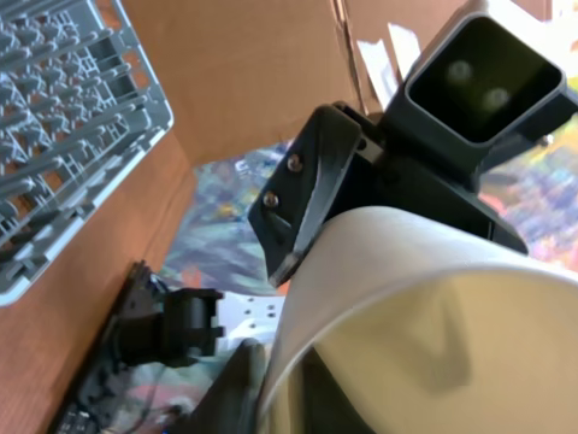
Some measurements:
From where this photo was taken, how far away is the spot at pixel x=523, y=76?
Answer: 14.8 cm or so.
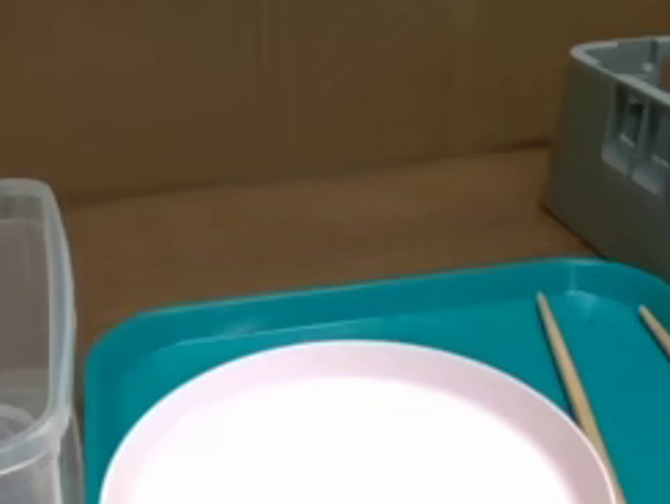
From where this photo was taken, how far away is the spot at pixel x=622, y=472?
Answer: 36.0 cm or so.
